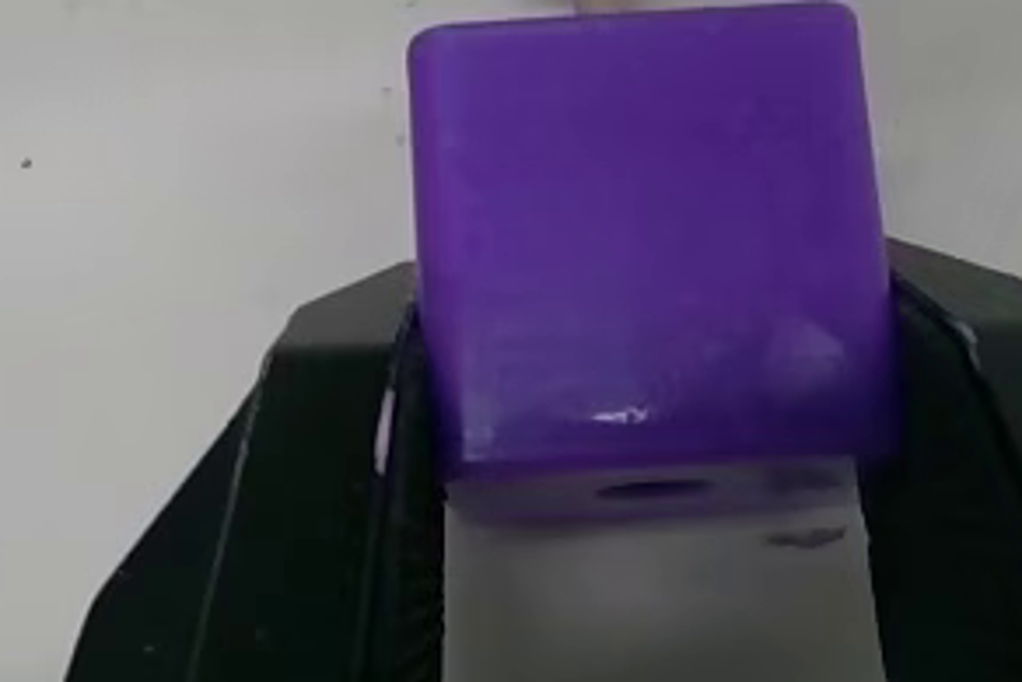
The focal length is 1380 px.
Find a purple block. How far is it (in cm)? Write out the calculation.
Pixel: (649, 239)
Endpoints: (422, 278), (883, 248)
Span in pixels = √((883 - 422)² + (278 - 248)²) = 462 px
Actual span ≈ 2.8 cm
Distance from the camera = focal length × actual span / span in pixels = 1380 × 2.8 / 462 = 8.4 cm
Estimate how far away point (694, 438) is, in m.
0.078
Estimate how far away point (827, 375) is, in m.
0.079
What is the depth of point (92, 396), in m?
0.108
